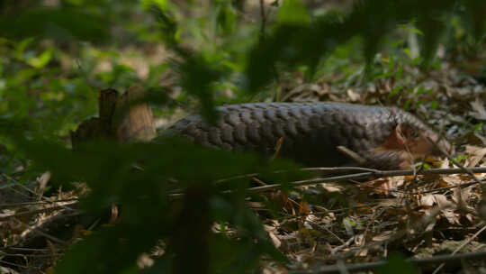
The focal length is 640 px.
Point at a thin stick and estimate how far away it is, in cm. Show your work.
Pixel: (455, 161)
Endpoints: (427, 137), (481, 184)
Size in the image = √((481 - 427)² + (184 - 137)²) = 72 px
True size ≈ 9.8 cm
Distance from the camera = focal length · true size / size in the image = 640 · 9.8 / 72 = 87.1 cm
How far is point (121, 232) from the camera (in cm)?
72.4
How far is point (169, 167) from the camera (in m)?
0.69
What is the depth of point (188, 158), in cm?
69.3
